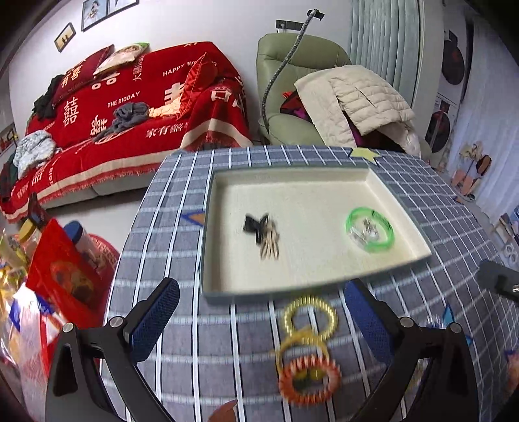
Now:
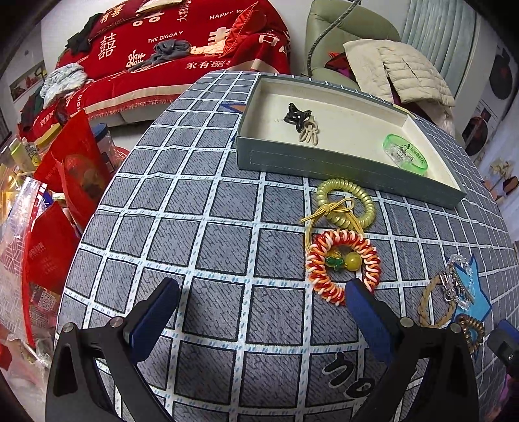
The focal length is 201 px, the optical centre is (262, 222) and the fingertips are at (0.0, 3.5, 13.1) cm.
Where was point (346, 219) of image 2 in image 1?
[309, 340]
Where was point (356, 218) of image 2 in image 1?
[319, 336]
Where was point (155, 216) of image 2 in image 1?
[156, 359]
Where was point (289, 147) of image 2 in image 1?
[249, 294]
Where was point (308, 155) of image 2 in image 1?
[268, 294]
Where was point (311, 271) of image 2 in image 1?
[283, 391]
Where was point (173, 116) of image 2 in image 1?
[139, 240]
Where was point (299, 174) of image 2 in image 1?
[264, 299]
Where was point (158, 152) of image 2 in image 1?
[137, 290]
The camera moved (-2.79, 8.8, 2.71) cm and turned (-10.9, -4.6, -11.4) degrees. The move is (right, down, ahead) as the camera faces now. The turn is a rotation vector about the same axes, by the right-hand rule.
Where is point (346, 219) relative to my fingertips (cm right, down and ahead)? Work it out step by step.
Same point in image 1: (309, 340)
Lens distortion: too large to triangulate
Depth by eye ≈ 14.8 cm
Right of the camera ≈ 6.6 cm
Down from the camera ≈ -0.2 cm
Offset = (right, down, depth) - fingertips = (6.6, -0.2, 14.8) - (0.0, 3.5, 13.1) = (6.6, -3.7, 1.7) cm
Between the fingers? no
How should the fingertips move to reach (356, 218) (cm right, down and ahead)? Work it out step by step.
Same point in image 1: (319, 336)
Lens distortion: too large to triangulate
Depth by eye ≈ 14.4 cm
Right of the camera ≈ 7.3 cm
Down from the camera ≈ -0.3 cm
Offset = (right, down, depth) - fingertips = (7.3, -0.3, 14.4) - (0.0, 3.5, 13.1) = (7.3, -3.8, 1.3) cm
Between the fingers? no
